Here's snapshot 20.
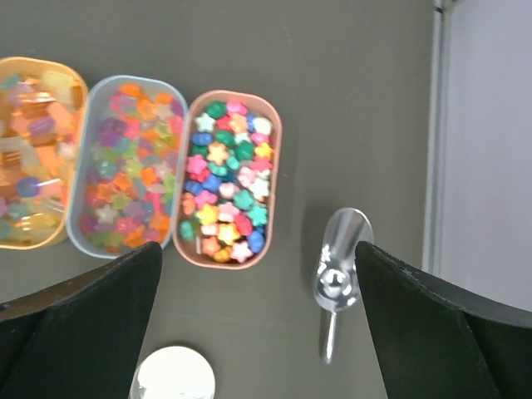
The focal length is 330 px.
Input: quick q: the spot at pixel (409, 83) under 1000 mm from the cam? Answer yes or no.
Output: yes
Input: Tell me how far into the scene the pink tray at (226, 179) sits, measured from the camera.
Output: The depth at the pink tray at (226, 179) is 372 mm.
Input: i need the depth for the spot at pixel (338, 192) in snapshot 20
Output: The spot at pixel (338, 192) in snapshot 20 appears at a camera distance of 407 mm.
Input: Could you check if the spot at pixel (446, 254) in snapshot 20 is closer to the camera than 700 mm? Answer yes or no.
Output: yes
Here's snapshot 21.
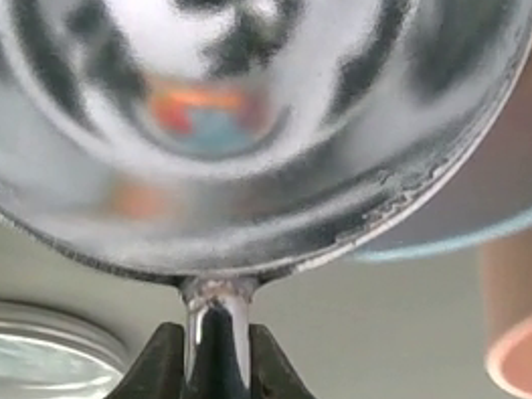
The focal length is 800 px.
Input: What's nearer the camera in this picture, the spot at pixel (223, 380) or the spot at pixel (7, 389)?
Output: Looking at the spot at pixel (223, 380) and the spot at pixel (7, 389), the camera sits closer to the spot at pixel (223, 380).
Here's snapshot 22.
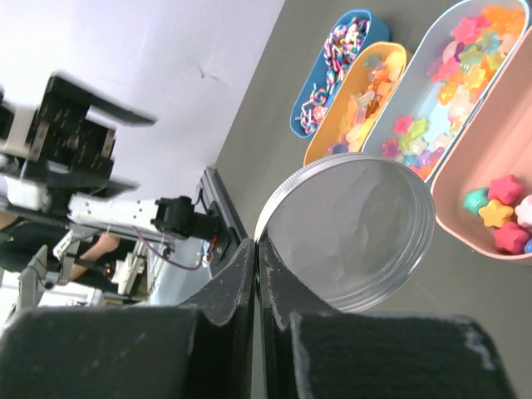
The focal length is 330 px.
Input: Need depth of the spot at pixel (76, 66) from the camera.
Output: The spot at pixel (76, 66) lies at roughly 827 mm from the camera.
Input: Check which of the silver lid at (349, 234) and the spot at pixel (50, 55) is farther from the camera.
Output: Ranking the silver lid at (349, 234) and the spot at pixel (50, 55) by depth, the farther comes out as the spot at pixel (50, 55).
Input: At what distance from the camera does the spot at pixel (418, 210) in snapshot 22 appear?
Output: The camera is separated from the spot at pixel (418, 210) in snapshot 22 by 164 mm.
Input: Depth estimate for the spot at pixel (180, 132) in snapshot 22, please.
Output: From where the picture was taken, the spot at pixel (180, 132) in snapshot 22 is about 985 mm away.
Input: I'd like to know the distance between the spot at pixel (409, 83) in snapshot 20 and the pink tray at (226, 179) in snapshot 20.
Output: In the real scene, the spot at pixel (409, 83) in snapshot 20 and the pink tray at (226, 179) in snapshot 20 are separated by 284 mm, point to point.
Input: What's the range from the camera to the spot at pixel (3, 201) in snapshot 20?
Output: The estimated depth of the spot at pixel (3, 201) in snapshot 20 from the camera is 330 mm.
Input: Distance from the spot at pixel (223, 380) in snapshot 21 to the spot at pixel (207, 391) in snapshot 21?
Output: From the spot at pixel (207, 391) in snapshot 21 to the spot at pixel (223, 380) in snapshot 21 it is 3 mm.
